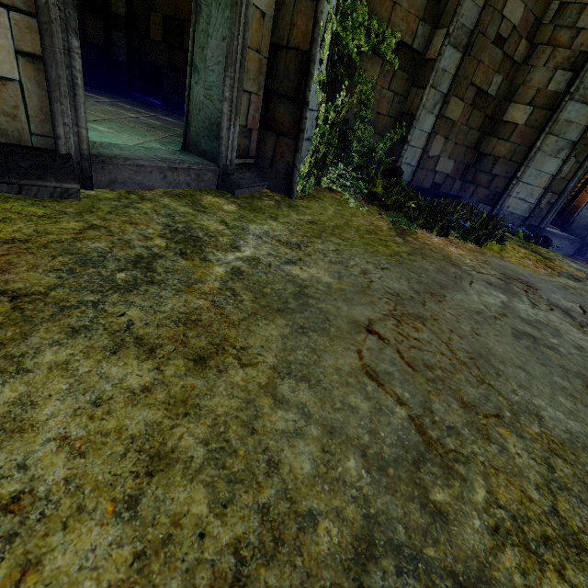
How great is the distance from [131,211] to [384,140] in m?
6.02

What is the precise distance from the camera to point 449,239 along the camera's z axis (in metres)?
5.14

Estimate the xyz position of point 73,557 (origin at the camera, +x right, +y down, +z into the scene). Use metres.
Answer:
(-0.60, 0.72, 0.80)

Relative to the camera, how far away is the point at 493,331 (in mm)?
2660

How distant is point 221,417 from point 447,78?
8313 millimetres

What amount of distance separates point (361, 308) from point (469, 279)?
81.8 inches

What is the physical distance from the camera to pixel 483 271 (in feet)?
13.5

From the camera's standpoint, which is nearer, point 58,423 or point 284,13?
point 58,423

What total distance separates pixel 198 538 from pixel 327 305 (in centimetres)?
163

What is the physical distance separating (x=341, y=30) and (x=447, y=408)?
20.7ft

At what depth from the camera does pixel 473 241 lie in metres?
5.09

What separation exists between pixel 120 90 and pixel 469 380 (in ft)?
40.3

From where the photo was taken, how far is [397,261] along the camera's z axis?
3.46 metres

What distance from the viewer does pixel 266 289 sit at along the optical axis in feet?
7.51

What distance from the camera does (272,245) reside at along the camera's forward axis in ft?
10.3

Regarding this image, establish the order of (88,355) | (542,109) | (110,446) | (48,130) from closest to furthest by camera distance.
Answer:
1. (110,446)
2. (88,355)
3. (48,130)
4. (542,109)

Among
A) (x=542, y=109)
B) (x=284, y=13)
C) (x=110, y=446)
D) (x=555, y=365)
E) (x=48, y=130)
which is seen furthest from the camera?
(x=542, y=109)

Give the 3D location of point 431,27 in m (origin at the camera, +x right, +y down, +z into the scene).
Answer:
(2.92, -5.67, 6.25)

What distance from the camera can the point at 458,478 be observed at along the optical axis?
1.33 meters

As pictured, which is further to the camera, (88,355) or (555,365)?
(555,365)

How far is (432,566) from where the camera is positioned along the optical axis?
1.02 meters

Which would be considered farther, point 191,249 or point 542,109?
point 542,109

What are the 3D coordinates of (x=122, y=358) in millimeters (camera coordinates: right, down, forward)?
(-791, 299, 1356)
